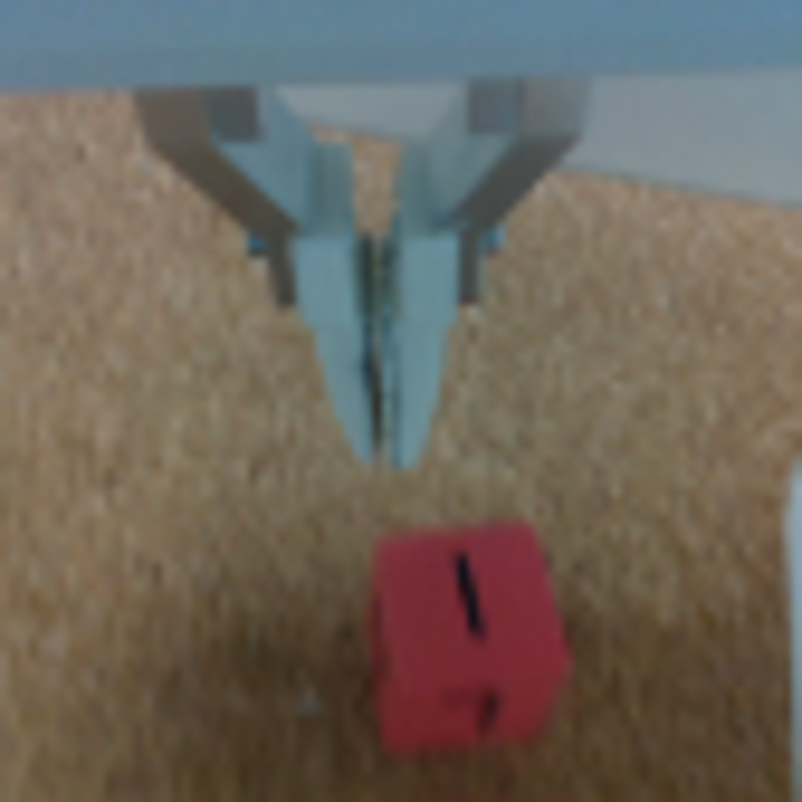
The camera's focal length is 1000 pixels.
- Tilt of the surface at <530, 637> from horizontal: 7°
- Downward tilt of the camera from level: 51°
